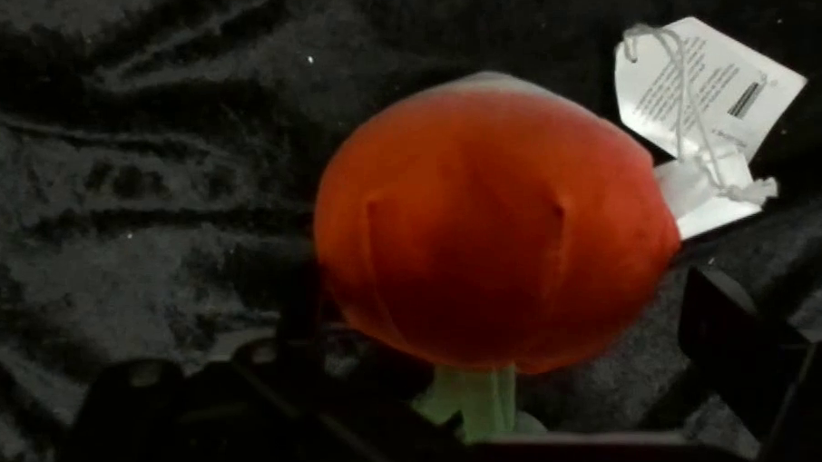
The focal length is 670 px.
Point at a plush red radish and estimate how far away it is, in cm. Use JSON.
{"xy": [498, 229], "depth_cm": 13.1}
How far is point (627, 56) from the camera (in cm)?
18.7
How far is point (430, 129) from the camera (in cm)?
14.2
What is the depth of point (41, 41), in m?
0.19
